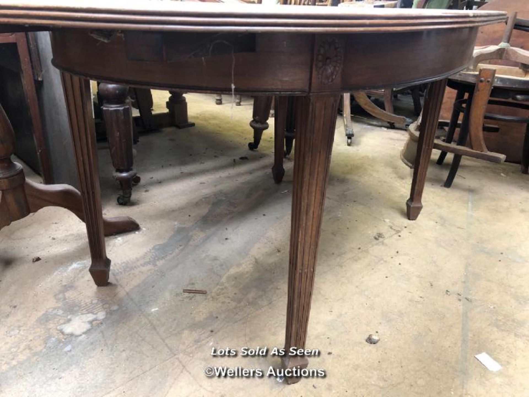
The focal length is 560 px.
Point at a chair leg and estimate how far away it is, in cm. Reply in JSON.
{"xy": [459, 142], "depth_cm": 237.6}
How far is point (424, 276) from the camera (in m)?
1.736
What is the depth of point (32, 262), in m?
1.731
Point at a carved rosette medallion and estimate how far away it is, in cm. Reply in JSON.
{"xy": [329, 60], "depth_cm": 106.7}
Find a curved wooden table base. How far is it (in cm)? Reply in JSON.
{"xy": [72, 205], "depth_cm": 176.7}
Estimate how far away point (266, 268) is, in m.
1.744
